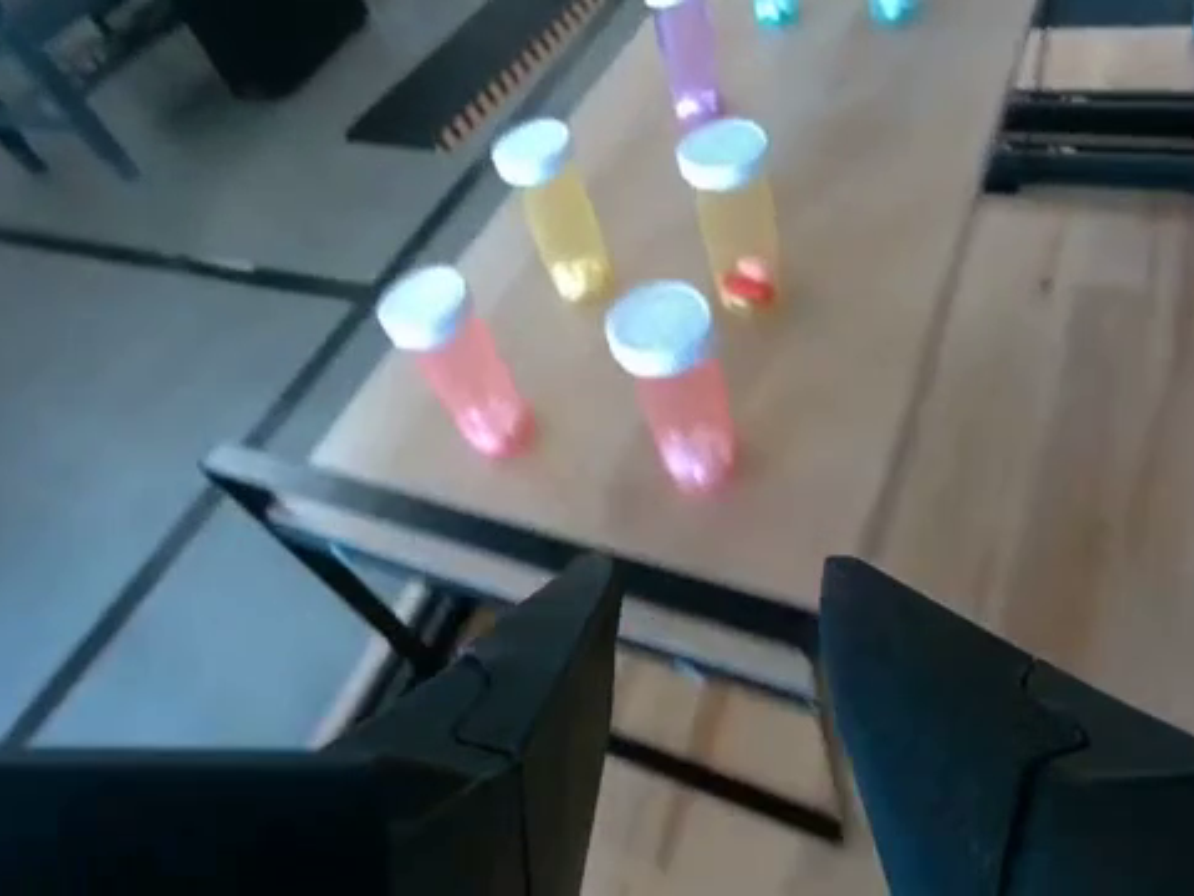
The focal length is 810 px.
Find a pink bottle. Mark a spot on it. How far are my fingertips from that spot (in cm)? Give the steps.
Where the fingertips would meet: at (734, 595), depth ≈ 11.0 cm
Pink bottle: at (431, 322), depth ≈ 22.5 cm
Forward = object depth - fingertip depth = 22.5 - 11.0 = 11.5 cm
Right of the fingertips ≈ -7.4 cm
Down from the fingertips ≈ -5.6 cm
Straight-line distance = √(forward² + right² + down²) = √(11.5² + (-7.4)² + (-5.6)²) = 14.8 cm
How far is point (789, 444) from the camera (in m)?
0.242
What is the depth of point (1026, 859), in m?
0.061
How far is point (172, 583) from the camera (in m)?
1.635
